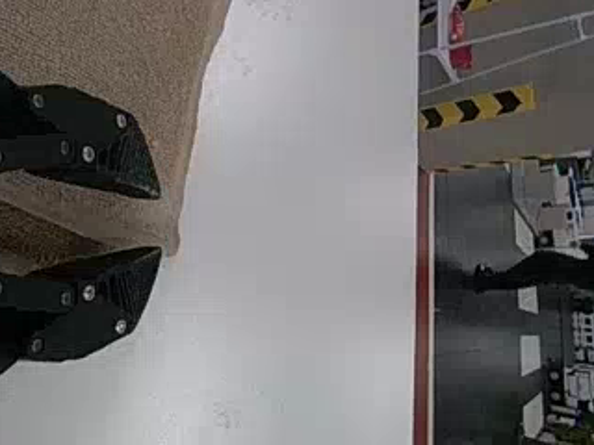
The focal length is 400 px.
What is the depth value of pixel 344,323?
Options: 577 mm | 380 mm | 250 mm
380 mm
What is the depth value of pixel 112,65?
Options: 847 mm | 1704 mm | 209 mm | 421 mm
209 mm
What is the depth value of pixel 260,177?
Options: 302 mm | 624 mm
302 mm
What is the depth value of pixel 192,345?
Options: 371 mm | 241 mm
241 mm
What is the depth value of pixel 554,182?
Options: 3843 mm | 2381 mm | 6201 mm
6201 mm
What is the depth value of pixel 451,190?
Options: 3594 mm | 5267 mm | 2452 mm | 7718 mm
3594 mm
